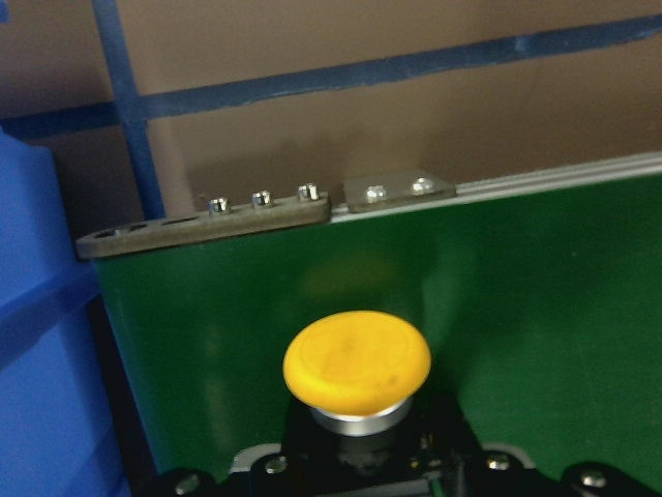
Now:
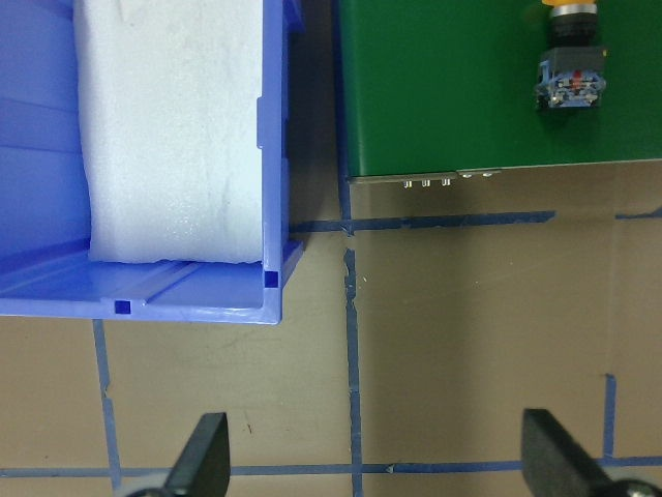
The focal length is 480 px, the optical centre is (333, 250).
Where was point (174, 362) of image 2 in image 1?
out of view
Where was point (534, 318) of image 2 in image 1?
out of view
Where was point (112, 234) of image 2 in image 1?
out of view
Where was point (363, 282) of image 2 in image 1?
out of view
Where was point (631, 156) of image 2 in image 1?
out of view
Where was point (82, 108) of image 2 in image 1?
out of view
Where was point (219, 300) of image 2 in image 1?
out of view
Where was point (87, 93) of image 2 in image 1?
out of view
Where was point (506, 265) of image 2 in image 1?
out of view
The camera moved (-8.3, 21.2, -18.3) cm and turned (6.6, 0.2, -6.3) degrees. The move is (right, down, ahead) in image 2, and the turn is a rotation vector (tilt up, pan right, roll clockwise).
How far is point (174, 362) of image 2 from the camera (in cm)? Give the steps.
Match in image 1: out of view, so can't triangulate
Depth by eye ≈ 45.8 cm
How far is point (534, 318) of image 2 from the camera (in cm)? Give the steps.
Match in image 1: out of view, so can't triangulate
Depth by eye ≈ 43.9 cm
